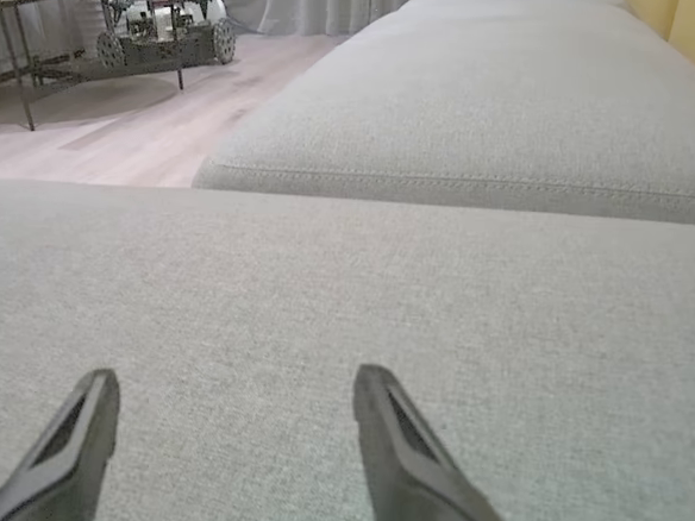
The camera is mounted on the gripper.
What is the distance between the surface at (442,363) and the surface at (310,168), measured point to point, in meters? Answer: They're about 0.379 m apart.
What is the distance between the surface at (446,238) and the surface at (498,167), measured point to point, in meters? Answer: They're about 0.243 m apart.
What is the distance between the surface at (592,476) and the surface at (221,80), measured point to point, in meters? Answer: They're about 2.693 m apart.
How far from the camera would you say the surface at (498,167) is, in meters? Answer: Somewhere near 0.541 m.
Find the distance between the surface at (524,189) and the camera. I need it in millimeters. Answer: It's roughly 530 mm from the lens.
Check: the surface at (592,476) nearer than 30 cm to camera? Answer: yes
